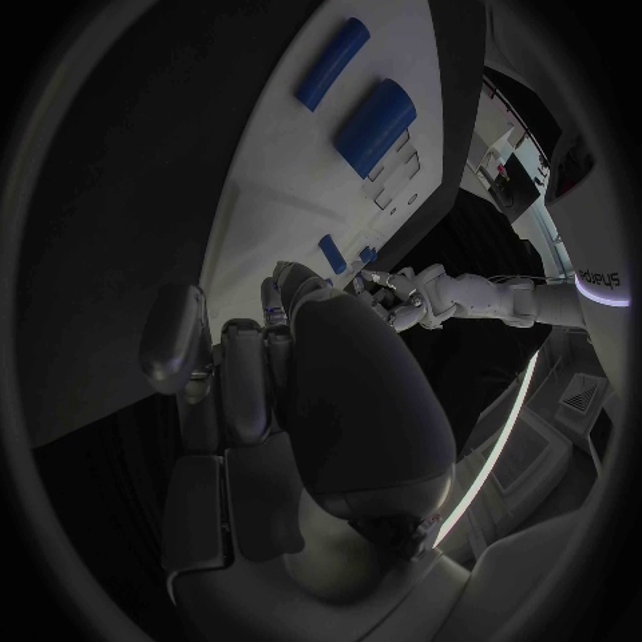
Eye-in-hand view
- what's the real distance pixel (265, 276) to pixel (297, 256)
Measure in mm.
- 39mm
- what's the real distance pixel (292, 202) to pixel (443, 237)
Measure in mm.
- 1537mm
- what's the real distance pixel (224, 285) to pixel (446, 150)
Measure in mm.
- 354mm
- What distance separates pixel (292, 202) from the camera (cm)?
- 13cm
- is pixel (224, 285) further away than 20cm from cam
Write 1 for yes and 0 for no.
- 0
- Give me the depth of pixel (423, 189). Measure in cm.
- 26cm
